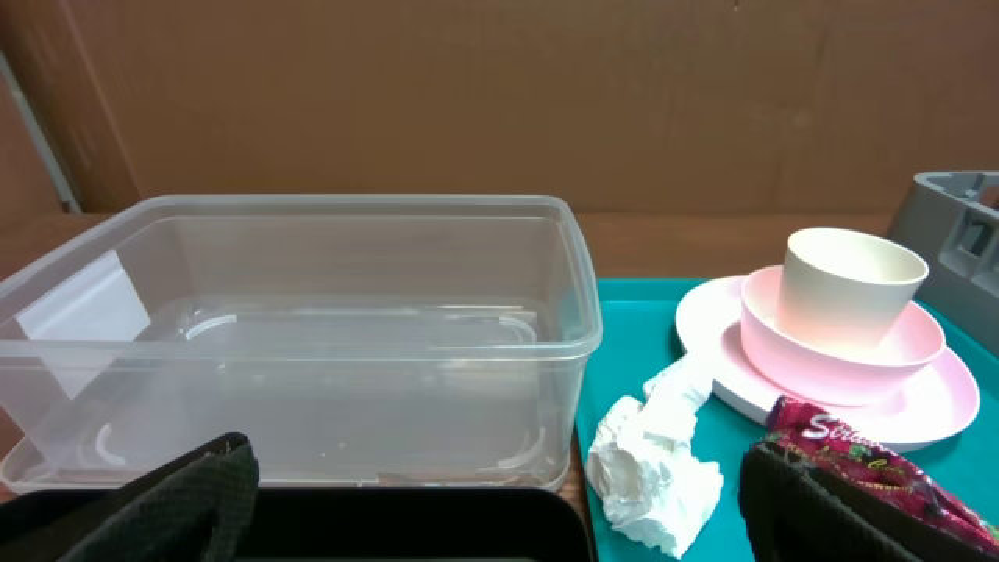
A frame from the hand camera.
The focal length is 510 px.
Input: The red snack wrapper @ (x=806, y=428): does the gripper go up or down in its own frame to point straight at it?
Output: Down
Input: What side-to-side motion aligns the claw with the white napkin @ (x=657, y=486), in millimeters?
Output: 69 mm to the right
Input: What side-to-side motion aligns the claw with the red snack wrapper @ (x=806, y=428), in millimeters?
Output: 152 mm to the right
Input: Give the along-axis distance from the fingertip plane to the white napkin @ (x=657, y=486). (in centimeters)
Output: Approximately 8.8 cm
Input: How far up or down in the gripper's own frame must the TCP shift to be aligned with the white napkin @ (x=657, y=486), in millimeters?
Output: 104 mm down
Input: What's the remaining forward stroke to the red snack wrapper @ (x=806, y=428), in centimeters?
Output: Approximately 12.2 cm
